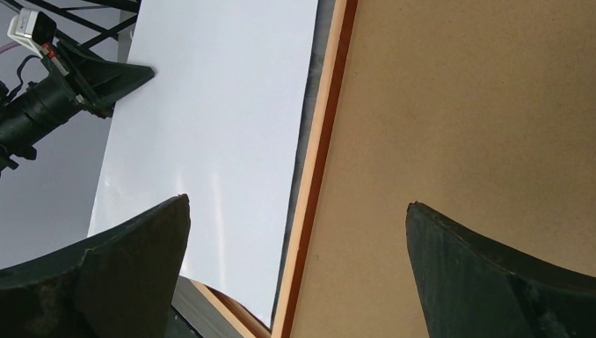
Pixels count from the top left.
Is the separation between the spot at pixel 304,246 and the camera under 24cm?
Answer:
no
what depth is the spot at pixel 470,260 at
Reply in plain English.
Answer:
The spot at pixel 470,260 has a depth from the camera of 9.1cm.
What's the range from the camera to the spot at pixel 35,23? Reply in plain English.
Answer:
Relative to the camera, the spot at pixel 35,23 sits at a depth of 48.1cm.
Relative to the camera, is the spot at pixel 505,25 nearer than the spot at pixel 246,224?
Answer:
yes
